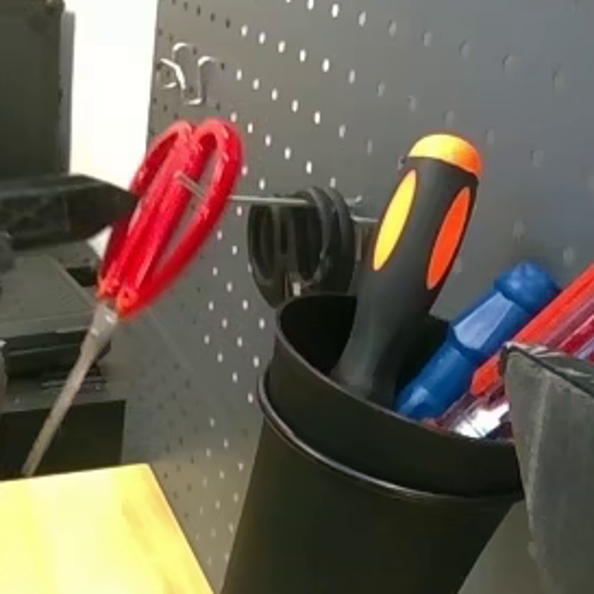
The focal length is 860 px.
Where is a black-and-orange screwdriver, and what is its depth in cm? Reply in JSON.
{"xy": [423, 225], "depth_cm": 25.4}
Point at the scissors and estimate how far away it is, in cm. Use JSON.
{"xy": [142, 264], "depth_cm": 35.6}
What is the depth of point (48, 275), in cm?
114.5
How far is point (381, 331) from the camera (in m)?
0.258
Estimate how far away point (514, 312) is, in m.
0.245
